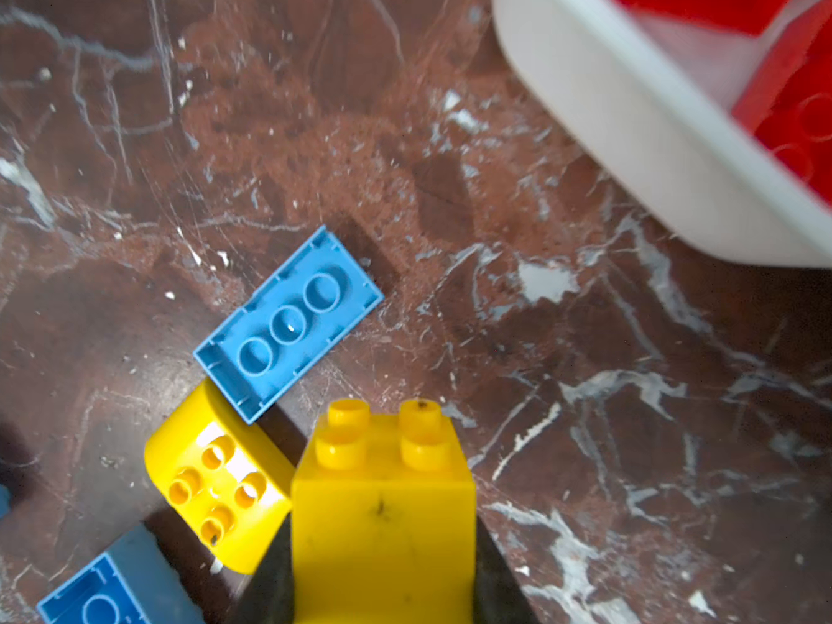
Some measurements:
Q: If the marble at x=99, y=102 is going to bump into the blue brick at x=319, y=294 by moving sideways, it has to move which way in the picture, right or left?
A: right
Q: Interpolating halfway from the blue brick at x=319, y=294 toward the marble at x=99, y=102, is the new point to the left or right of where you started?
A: left
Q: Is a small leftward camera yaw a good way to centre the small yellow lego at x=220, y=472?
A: yes
